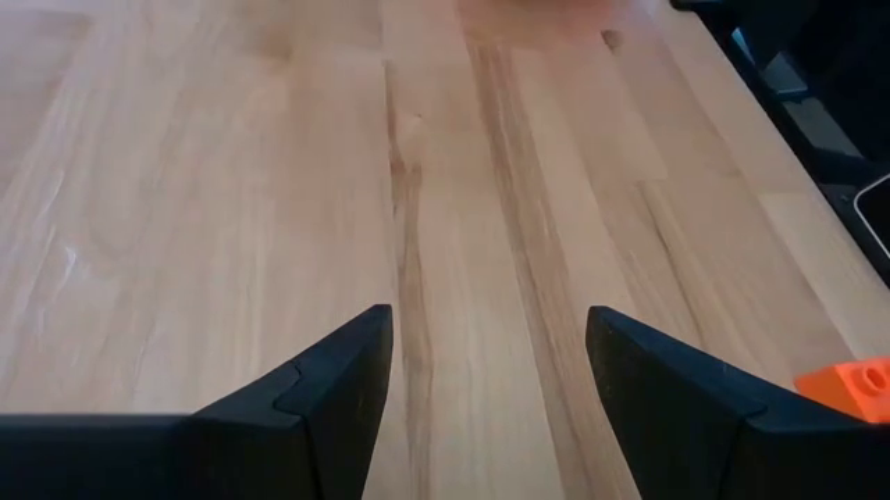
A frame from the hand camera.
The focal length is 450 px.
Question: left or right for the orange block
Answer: right

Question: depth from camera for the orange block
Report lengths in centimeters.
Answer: 15.5

